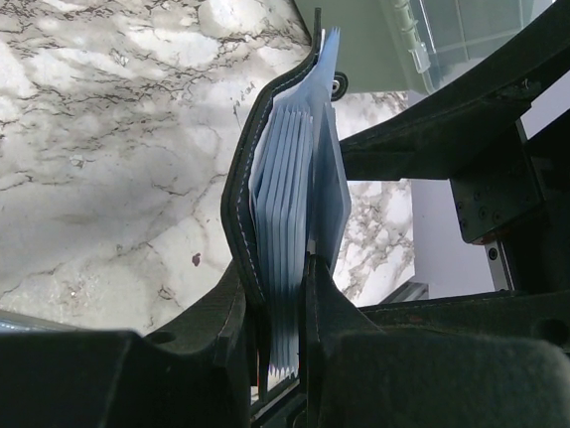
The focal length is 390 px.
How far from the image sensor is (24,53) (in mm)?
199

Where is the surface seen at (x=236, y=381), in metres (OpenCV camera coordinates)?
(-0.009, 0.032, 0.074)

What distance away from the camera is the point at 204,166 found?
0.959 ft

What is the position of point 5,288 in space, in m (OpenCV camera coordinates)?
(-0.137, 0.037, 0.195)

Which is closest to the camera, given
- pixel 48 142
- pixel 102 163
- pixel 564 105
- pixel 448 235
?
pixel 48 142

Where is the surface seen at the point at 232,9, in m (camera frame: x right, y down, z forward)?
(-0.042, -0.164, 0.312)

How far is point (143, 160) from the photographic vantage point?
25.3 centimetres

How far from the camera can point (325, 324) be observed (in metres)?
0.081

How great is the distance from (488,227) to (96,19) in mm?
241

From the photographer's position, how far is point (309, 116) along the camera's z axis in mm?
127

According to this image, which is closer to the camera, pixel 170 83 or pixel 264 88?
pixel 264 88

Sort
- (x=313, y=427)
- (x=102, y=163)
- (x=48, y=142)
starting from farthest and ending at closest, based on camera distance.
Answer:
(x=102, y=163), (x=48, y=142), (x=313, y=427)

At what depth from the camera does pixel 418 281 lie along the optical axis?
2.226 ft

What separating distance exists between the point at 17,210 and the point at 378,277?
445mm

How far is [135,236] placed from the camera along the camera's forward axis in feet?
0.818

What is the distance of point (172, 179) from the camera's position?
27.0 cm

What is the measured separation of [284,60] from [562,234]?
290 mm

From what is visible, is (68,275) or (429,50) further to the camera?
(429,50)

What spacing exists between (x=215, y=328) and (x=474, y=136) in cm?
14.6

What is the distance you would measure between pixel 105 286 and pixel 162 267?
0.129 feet

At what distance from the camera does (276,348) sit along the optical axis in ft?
0.383

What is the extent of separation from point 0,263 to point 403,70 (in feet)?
1.105

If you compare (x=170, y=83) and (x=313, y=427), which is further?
(x=170, y=83)
